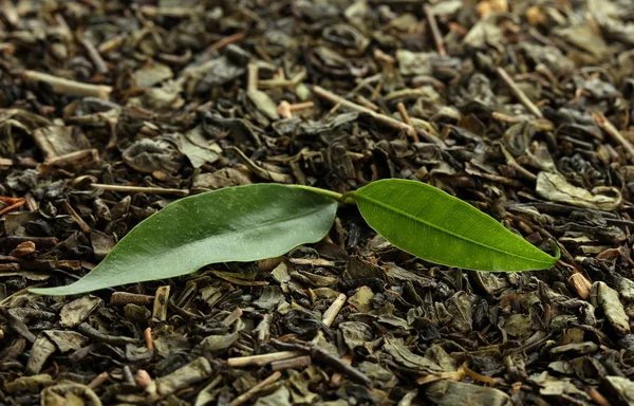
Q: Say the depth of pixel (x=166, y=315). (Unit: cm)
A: 23.8 centimetres
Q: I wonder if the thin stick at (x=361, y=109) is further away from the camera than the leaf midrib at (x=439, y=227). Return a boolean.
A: true
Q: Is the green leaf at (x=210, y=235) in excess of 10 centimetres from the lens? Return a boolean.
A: true
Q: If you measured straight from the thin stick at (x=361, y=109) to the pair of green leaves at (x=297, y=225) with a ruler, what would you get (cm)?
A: 4.5 centimetres
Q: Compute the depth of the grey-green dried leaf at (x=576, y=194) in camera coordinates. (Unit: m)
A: 0.268 metres
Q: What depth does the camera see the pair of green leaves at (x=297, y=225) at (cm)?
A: 25.3 centimetres
